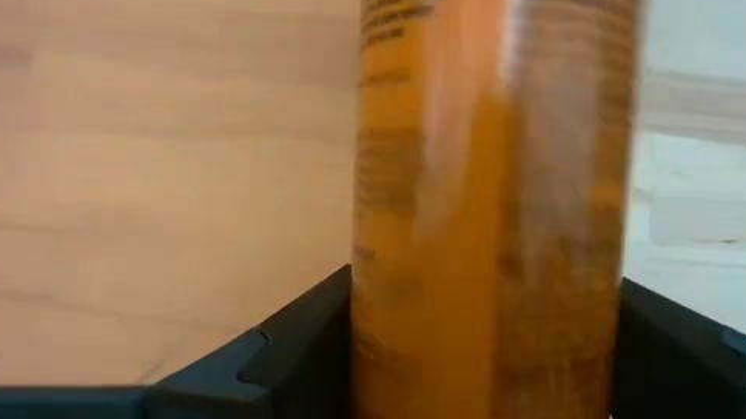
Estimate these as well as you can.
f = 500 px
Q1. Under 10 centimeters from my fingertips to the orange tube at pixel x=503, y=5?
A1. yep

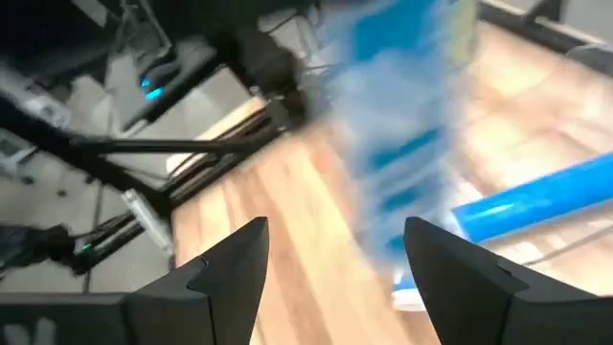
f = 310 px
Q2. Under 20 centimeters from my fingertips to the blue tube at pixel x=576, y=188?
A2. nope

